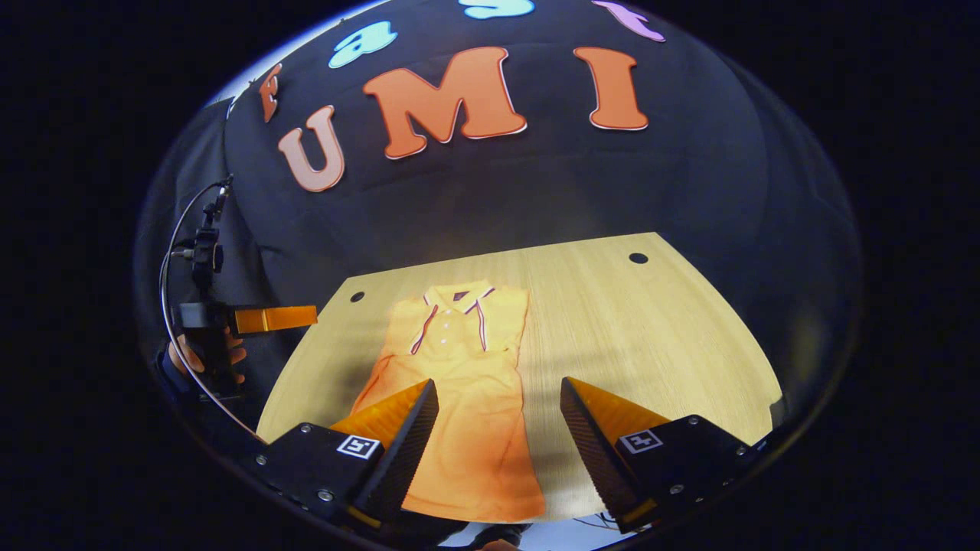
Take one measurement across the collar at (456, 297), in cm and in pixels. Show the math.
Real size ~ 15.4 cm
Endpoints: (425, 302), (487, 294)
Size in the image = sqrt((487 - 425)**2 + (302 - 294)**2) = 63 px
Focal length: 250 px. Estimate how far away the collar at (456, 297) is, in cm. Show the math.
Distance from the camera = focal length * real size / size in the image = 250 * 15.4 / 63 = 61.1 cm
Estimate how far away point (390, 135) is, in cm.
46.7
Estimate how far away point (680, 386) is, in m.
0.262
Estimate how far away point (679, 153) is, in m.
0.438
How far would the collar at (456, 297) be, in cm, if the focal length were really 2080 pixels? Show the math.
Distance from the camera = focal length * real size / size in the image = 2080 * 15.4 / 63 = 508.4 cm
